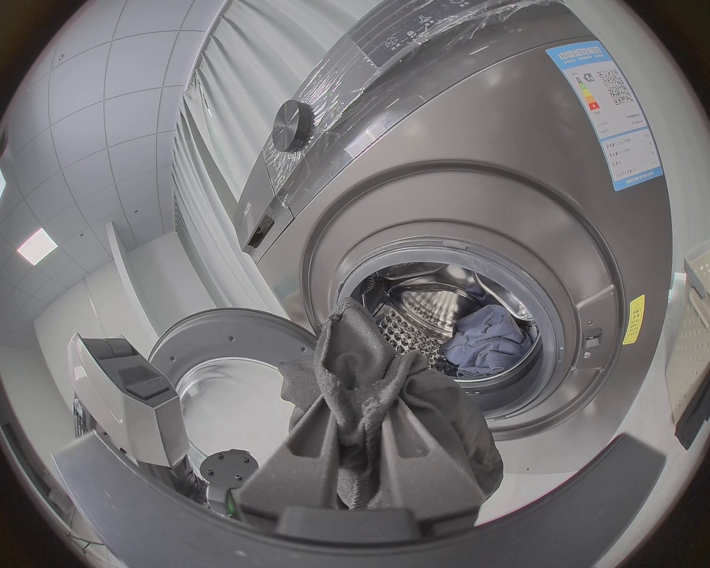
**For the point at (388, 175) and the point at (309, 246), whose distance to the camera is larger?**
The point at (309, 246).

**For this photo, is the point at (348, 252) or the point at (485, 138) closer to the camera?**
The point at (485, 138).

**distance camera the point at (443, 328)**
0.55 m.

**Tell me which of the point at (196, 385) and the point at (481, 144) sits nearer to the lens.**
The point at (481, 144).

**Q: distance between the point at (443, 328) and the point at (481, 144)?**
0.54 m.

